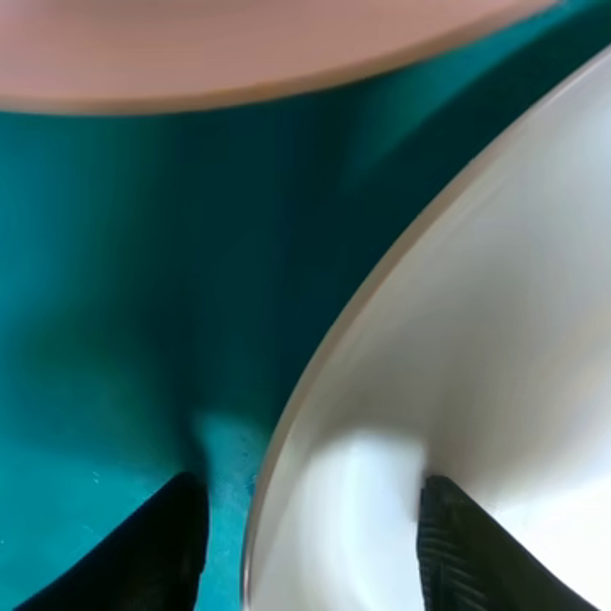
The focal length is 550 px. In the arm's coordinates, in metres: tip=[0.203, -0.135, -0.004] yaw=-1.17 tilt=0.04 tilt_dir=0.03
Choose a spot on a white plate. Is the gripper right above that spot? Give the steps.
White plate: pixel (584, 355)
Where the gripper would land: (308, 490)
Gap right in the picture ≈ 0.046 m
Gap up in the picture ≈ 0.025 m
Picture right, in the arm's axes = (cos(yaw), sin(yaw)) = (cos(-1.17), sin(-1.17)) = (0.390, -0.921)
Picture up, in the arm's axes = (-sin(yaw), cos(yaw)) = (0.921, 0.390)
Move = gap right × picture right + gap up × picture up = 0.046 × (0.390, -0.921) + 0.025 × (0.921, 0.390) = (0.041, -0.033) m
New position = tip + move = (0.203, -0.135) + (0.041, -0.033) = (0.244, -0.168) m
Length of the move = √(0.041² + (-0.033)²) = 0.053 m
Lined up (within 0.02 m)? 0.053 ≥ 0.02, so no
